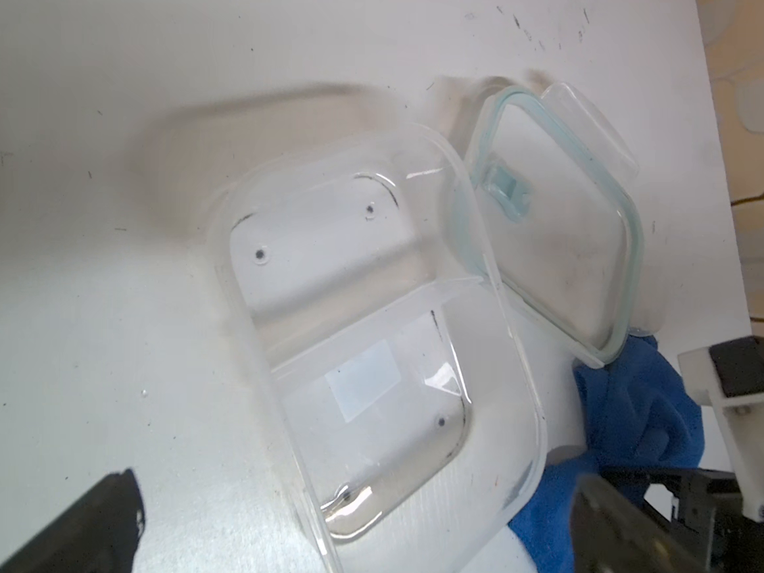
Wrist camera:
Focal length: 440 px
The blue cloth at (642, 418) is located 13.5 in from the end effector's fingertips.
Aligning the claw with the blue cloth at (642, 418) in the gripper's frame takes 8.8 in right and 6.9 in down.
